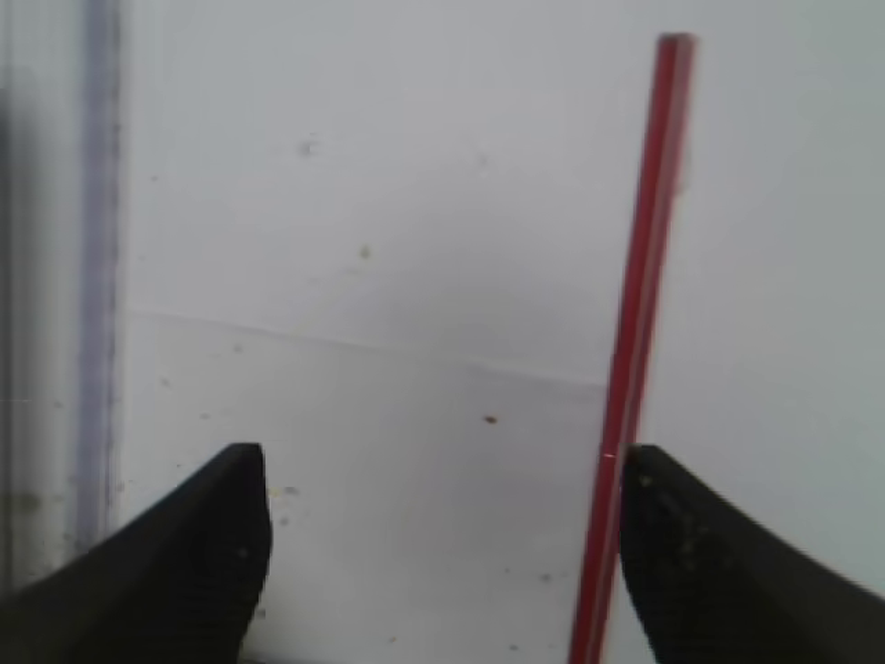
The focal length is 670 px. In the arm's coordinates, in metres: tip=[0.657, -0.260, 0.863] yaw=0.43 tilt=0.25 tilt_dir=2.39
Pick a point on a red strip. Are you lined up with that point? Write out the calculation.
Red strip: pixel (668, 107)
Going straight down, the gripper lands at: (471, 373)
Error right in the image ~ 0.055 m
Error up in the image ~ 0.079 m
Image right, in the arm's axes = (cos(yaw), sin(yaw)) = (cos(0.43), sin(0.43)) = (0.909, 0.417)
Image up, in the arm's axes = (-sin(yaw), cos(yaw)) = (-0.417, 0.909)
Move = error right * image right + error up * image up = 0.055 * (0.909, 0.417) + 0.079 * (-0.417, 0.909) = (0.017, 0.095) m
Goal = tip + move = (0.657, -0.260) + (0.017, 0.095) = (0.674, -0.165) m
Length of the move = sqrt(0.017**2 + 0.095**2) = 0.097 m
Lined up (within 0.02 m)? 0.097 >= 0.02, so no
